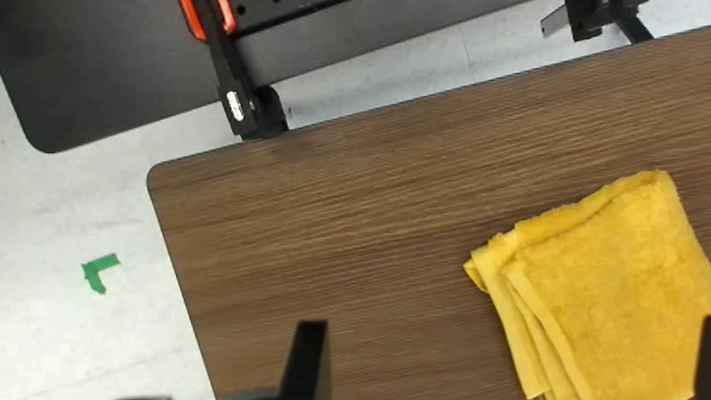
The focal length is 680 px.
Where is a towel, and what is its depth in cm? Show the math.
Pixel: (614, 288)
Edge pixels: (511, 355), (710, 261)
Apparent size = √((710 − 511)² + (355 − 261)²) = 220 px
Physical size ≈ 17.9 cm
Depth = focal length × physical size ÷ apparent size = 680 × 17.9 ÷ 220 = 55.3 cm
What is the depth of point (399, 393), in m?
0.601
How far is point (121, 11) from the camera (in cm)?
47.3
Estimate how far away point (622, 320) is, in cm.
56.2
